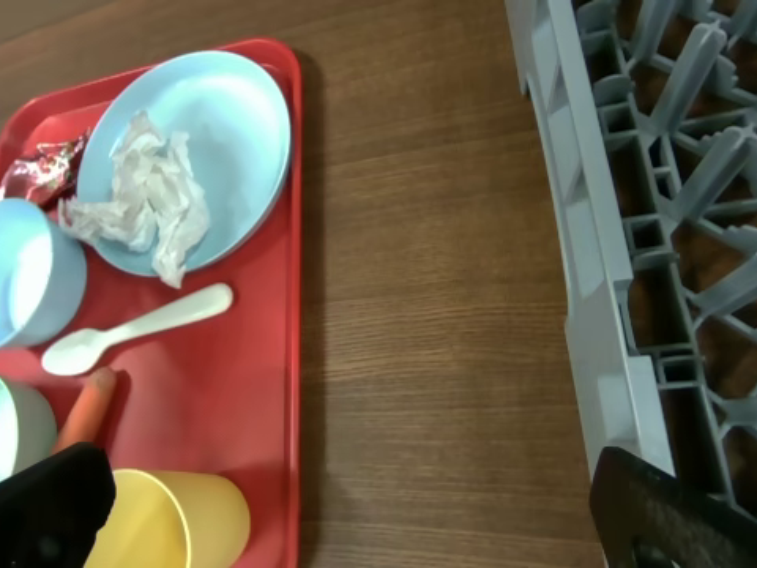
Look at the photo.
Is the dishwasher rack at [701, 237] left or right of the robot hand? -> right
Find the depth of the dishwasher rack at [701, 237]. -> about 10.9 inches
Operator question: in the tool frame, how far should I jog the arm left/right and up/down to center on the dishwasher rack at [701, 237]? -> right: 7.5 inches; down: 0.8 inches
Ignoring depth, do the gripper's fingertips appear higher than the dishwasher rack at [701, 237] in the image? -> no
